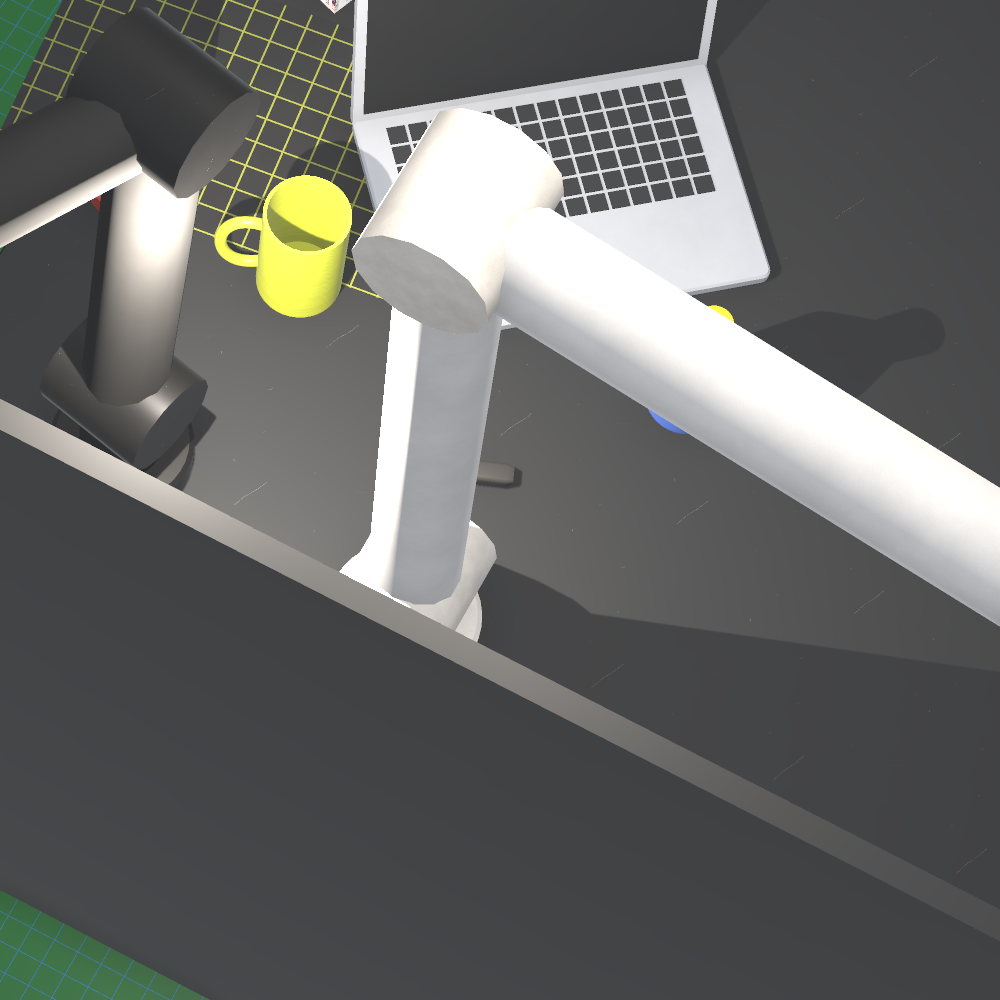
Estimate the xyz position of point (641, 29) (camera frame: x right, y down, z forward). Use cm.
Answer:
(12.0, -39.9, 279.1)

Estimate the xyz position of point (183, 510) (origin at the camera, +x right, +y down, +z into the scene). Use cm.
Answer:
(-21.4, 0.7, 221.9)

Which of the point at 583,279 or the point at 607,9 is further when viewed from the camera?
the point at 607,9

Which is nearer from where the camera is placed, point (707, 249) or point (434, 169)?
point (434, 169)

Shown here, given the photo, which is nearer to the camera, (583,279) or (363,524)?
(583,279)

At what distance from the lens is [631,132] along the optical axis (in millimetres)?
2817

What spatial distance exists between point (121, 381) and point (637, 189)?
1.812ft

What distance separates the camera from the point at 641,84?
9.306 feet

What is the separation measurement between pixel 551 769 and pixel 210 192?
70.7 cm

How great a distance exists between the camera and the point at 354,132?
2789 millimetres

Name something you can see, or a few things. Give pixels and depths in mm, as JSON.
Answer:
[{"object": "mug", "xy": [296, 245], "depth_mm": 2746}]

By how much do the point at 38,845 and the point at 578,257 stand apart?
1.29m

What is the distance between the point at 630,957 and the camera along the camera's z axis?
255.7cm

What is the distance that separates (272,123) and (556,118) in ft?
0.80

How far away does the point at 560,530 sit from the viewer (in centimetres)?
267.9

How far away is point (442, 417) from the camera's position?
218.9 cm

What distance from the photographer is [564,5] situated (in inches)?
107.84

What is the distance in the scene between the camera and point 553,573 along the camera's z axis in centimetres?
266.4
